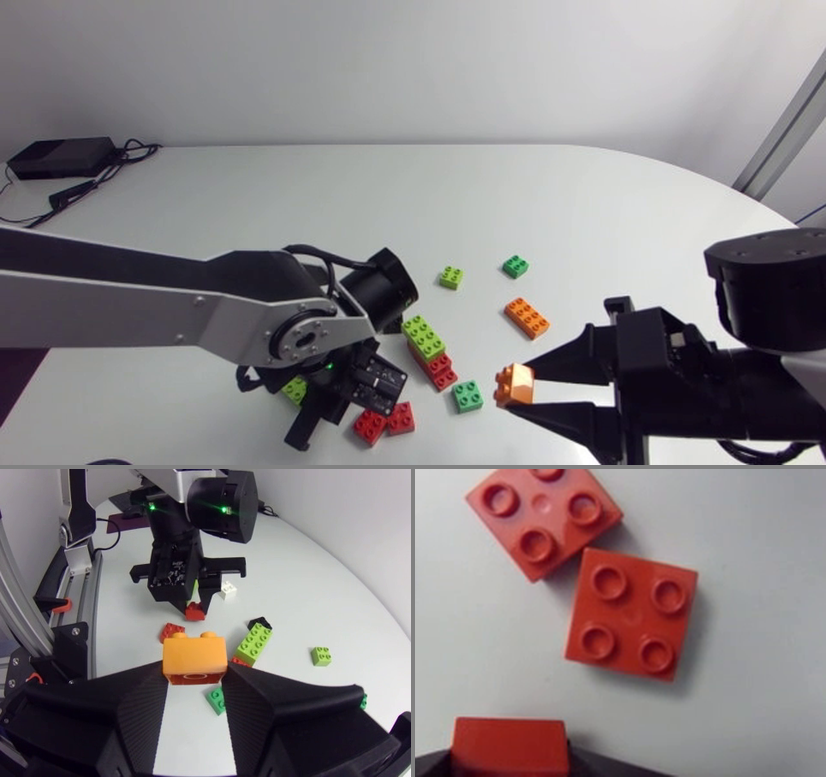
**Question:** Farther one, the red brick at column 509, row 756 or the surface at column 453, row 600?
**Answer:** surface at column 453, row 600

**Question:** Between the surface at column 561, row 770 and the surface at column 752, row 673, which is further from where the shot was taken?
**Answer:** surface at column 752, row 673

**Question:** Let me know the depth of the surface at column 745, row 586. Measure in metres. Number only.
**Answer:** 0.127

